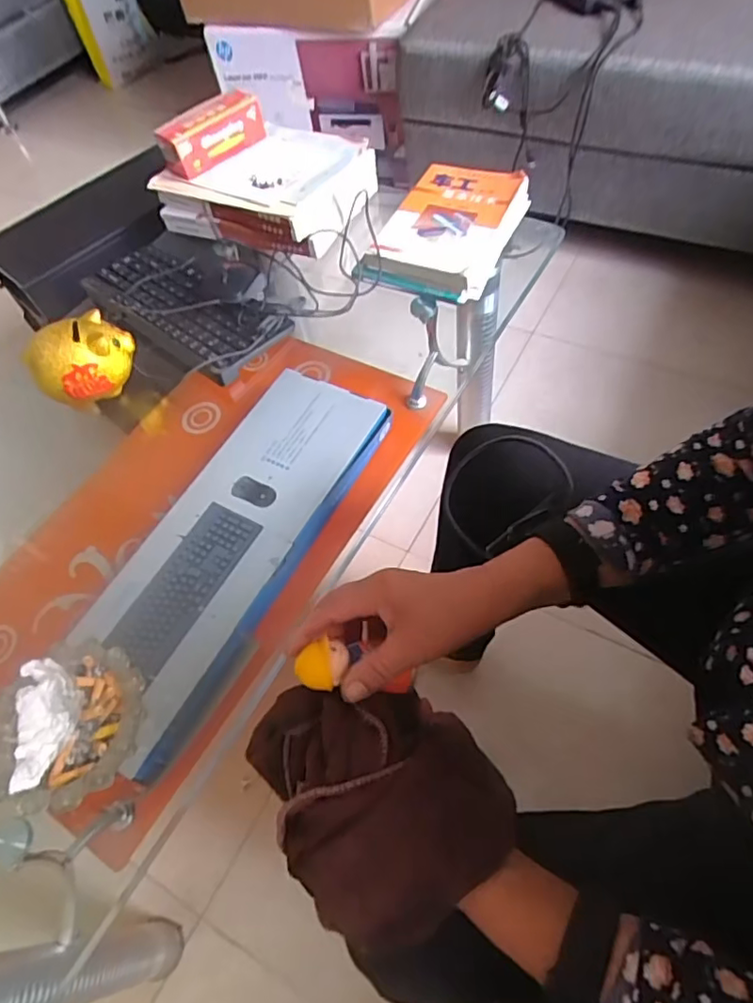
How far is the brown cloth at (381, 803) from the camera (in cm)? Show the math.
Endpoints: (277, 820), (515, 820)
True span ≈ 15.1 cm
Span in the image = 515 - 277 = 238 px
Focal length ≈ 580 px
Distance = focal length · true span / span in the image = 580 · 15.1 / 238 = 36.8 cm
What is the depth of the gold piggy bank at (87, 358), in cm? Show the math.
Endpoints: (24, 358), (134, 358)
True span ≈ 13.3 cm
Span in the image = 134 - 24 = 110 px
Distance = focal length · true span / span in the image = 580 · 13.3 / 110 = 70.1 cm
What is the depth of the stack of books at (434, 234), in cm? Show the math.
Endpoints: (361, 271), (526, 175)
True span ≈ 26.2 cm
Span in the image = √((526 - 361)² + (271 - 175)²) = 191 px
Distance = focal length · true span / span in the image = 580 · 26.2 / 191 = 79.6 cm
